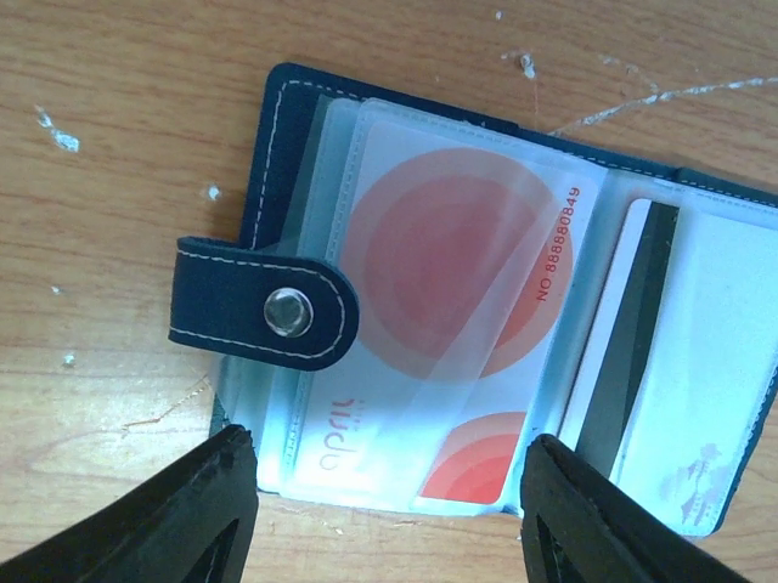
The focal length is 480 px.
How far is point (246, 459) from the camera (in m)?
0.09
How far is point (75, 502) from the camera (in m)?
0.12
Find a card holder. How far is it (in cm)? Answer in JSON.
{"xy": [466, 233], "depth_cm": 10.3}
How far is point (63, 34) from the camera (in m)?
0.10
